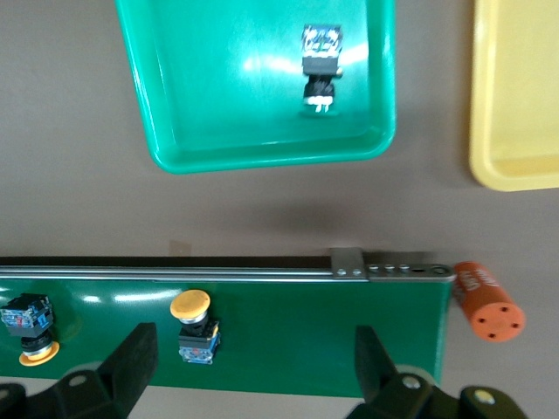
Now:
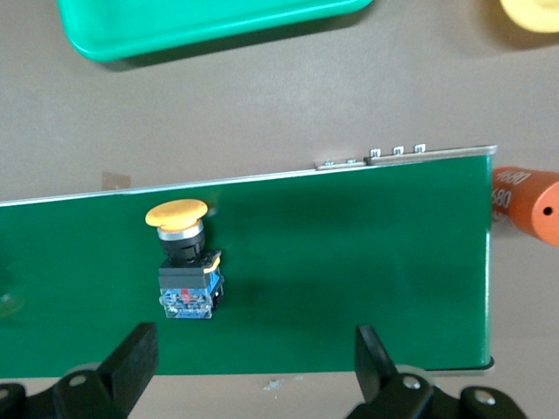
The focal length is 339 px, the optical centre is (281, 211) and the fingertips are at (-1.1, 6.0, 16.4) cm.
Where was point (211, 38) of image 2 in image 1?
[258, 166]
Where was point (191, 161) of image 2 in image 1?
[234, 240]
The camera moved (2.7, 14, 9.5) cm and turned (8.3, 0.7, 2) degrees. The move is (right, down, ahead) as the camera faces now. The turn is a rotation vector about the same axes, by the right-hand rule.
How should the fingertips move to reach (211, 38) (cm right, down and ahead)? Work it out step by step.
Match in image 1: (258, 166)
Lens distortion: small
With the camera's turn undone = (258, 166) rotated by (-8.3, -0.7, -2) degrees = (253, 216)
Disparity in y = 216 - 38 = 178 px
Pixels from centre = 216 - 211 = 5 px
Depth = (focal length * move down - pixels from centre * move ahead) / disparity = (339 * 14 - 5 * 9.5) / 178 = (4746 - 47.5) / 178 = 4698.5 / 178 = 26.4 cm
Right of the camera = (x - centre x) * depth / focal length = (211 - 281) * 26.4 / 339 = -5.5 cm
Down from the camera = (y - centre y) * depth / focal length = (38 - 211) * 26.4 / 339 = -13.5 cm
Offset = (right, down, depth) - fingertips = (-5.5, -13.5, 26.4) - (-1.1, 6.0, 16.4) = (-4.4, -19.5, 10.0) cm
Between the fingers? no
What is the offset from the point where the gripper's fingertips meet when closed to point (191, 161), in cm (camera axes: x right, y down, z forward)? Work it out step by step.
Match in image 1: (234, 240)
Lens distortion: small
With the camera's turn undone = (234, 240) rotated by (-8.3, -0.7, -2) degrees = (231, 292)
Disparity in y = 292 - 161 = 131 px
Pixels from centre = 292 - 211 = 81 px
Depth = (focal length * move down - pixels from centre * move ahead) / disparity = (339 * 14 - 81 * 9.5) / 131 = (4746 - 769.5) / 131 = 3976.5 / 131 = 30.4 cm
Right of the camera = (x - centre x) * depth / focal length = (191 - 281) * 30.4 / 339 = -8.1 cm
Down from the camera = (y - centre y) * depth / focal length = (161 - 211) * 30.4 / 339 = -4.5 cm
Offset = (right, down, depth) - fingertips = (-8.1, -4.5, 30.4) - (-1.1, 6.0, 16.4) = (-7.0, -10.5, 14.0) cm
Between the fingers? no
